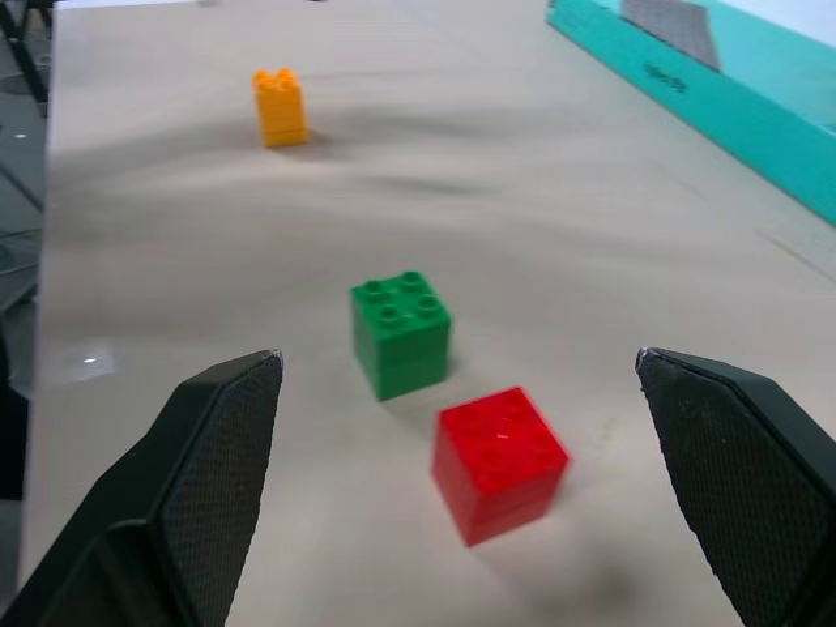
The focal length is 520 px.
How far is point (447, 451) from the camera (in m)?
0.16
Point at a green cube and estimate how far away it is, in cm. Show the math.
Location: (401, 323)
Edge pixels: (385, 279), (420, 387)
Apparent size = sqrt((420 - 385)^2 + (387 - 279)^2) = 114 px
True size: about 4.5 cm
Distance from the camera = focal length * true size / apparent size = 520 * 4.5 / 114 = 20.5 cm
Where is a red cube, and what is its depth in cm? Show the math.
Location: (500, 463)
Edge pixels: (471, 401), (526, 521)
Apparent size = sqrt((526 - 471)^2 + (521 - 401)^2) = 132 px
True size: about 4.1 cm
Distance from the camera = focal length * true size / apparent size = 520 * 4.1 / 132 = 16.2 cm
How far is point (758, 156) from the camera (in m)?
0.34
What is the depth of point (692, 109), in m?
0.38
